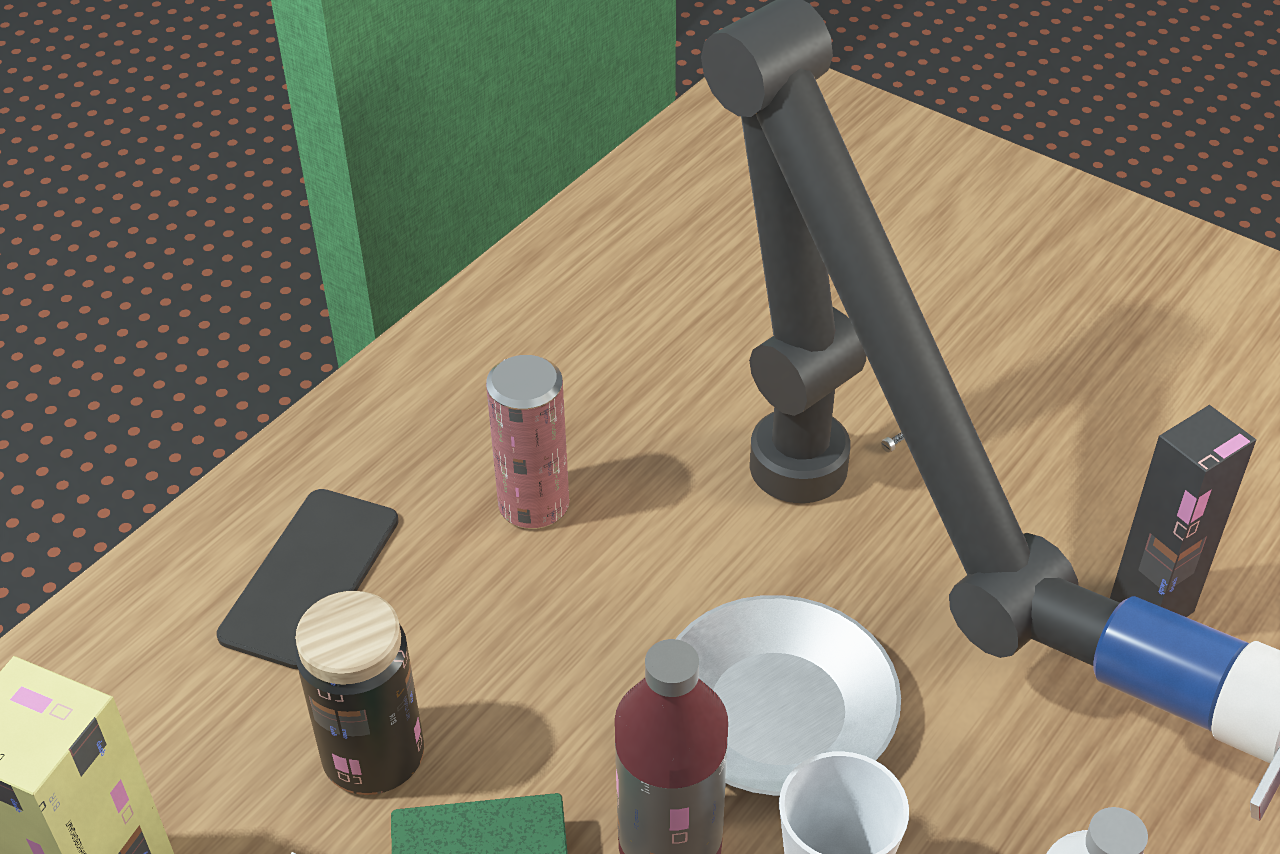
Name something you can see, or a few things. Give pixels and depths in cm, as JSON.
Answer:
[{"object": "phone", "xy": [306, 572], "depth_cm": 123.6}, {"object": "can", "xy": [528, 440], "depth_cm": 120.1}]

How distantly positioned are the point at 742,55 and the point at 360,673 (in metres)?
0.441

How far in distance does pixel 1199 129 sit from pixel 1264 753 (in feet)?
7.706

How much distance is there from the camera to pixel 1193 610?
1.212 metres

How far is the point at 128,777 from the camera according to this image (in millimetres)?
979

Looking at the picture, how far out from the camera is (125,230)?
2.959m

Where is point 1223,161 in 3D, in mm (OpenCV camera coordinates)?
(1038, -472, 3071)

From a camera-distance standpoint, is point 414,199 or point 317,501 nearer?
point 317,501

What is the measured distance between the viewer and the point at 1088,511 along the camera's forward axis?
128.2 cm

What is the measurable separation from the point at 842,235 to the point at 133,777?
0.533 meters

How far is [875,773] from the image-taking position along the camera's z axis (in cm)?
101.4

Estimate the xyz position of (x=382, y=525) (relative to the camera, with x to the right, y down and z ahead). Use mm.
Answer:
(-189, 72, 1266)

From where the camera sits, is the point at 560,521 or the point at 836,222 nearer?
the point at 836,222

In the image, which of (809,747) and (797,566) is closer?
(809,747)

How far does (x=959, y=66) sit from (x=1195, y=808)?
7.804ft

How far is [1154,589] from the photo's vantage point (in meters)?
1.163

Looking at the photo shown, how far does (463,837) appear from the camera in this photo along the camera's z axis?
1.056 m

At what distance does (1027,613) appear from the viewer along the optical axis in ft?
3.557
